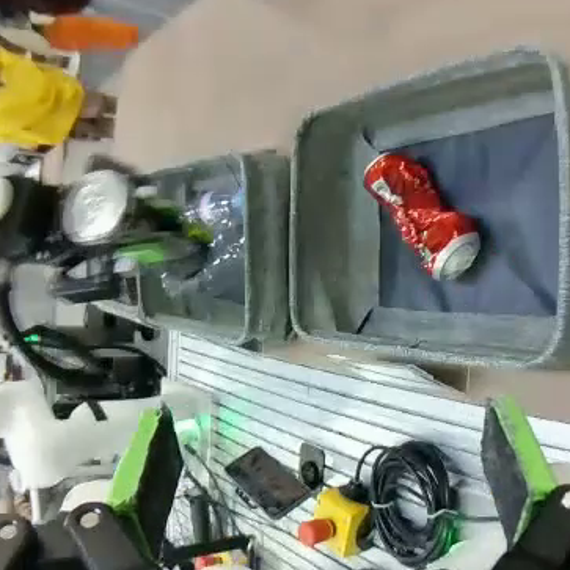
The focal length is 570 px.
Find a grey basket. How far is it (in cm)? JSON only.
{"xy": [518, 91], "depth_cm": 42.3}
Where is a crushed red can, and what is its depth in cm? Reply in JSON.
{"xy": [442, 233], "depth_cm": 46.0}
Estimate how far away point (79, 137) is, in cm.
256.5
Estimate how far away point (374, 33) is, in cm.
59.4
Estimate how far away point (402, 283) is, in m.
0.54
